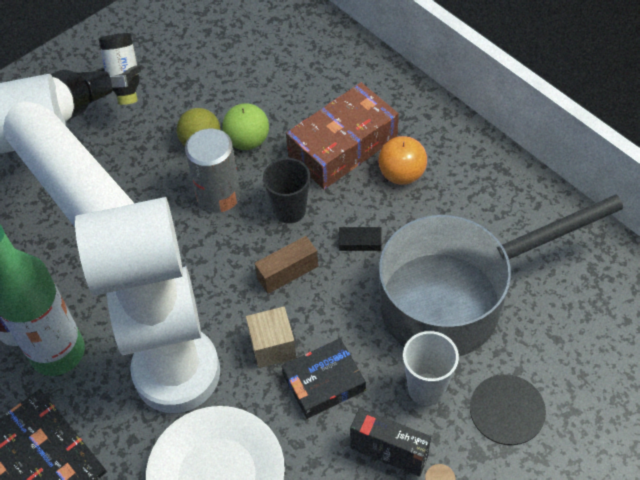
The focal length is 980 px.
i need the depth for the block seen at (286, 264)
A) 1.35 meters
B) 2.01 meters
A) 1.35 meters
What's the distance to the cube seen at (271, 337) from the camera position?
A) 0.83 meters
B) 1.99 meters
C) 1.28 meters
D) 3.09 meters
C) 1.28 meters
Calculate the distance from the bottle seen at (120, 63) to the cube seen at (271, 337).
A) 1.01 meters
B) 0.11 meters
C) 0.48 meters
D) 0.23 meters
C) 0.48 meters
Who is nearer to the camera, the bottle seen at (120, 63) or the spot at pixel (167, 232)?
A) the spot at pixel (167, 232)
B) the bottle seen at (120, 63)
A) the spot at pixel (167, 232)
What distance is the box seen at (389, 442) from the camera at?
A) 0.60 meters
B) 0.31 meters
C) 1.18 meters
C) 1.18 meters
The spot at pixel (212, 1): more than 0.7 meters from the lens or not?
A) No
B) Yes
B) Yes
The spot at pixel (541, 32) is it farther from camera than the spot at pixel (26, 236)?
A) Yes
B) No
A) Yes
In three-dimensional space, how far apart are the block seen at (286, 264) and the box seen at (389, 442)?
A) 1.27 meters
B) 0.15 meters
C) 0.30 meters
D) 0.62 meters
C) 0.30 meters
